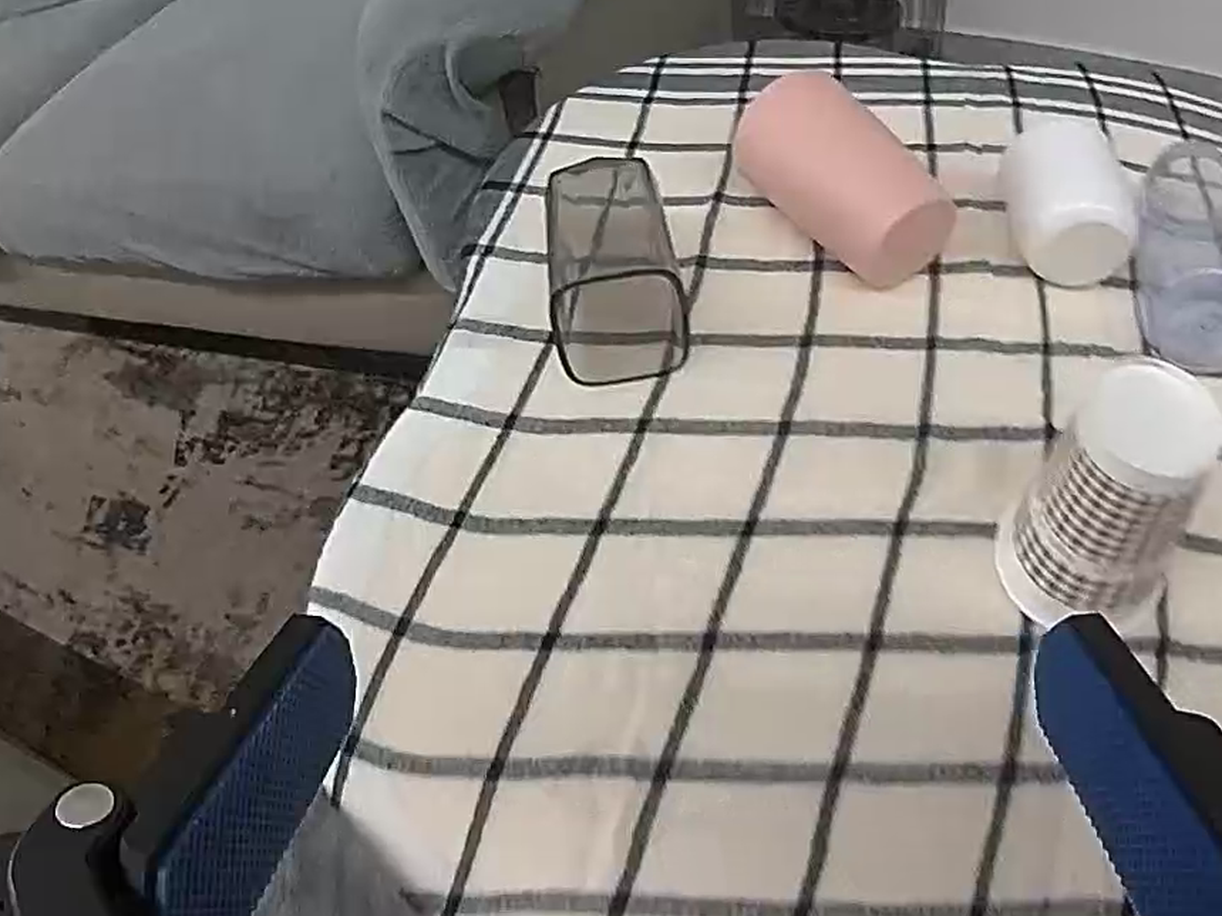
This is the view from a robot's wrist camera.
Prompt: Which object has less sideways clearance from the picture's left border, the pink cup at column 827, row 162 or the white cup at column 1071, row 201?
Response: The pink cup.

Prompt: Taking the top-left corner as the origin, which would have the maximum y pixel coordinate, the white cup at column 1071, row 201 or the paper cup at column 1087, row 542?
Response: The paper cup.

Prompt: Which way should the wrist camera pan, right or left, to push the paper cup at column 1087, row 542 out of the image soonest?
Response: Left.

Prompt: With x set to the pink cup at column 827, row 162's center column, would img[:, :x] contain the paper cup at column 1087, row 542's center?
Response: No.

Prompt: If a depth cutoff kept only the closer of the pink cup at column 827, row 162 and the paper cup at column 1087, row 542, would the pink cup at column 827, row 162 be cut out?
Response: Yes.

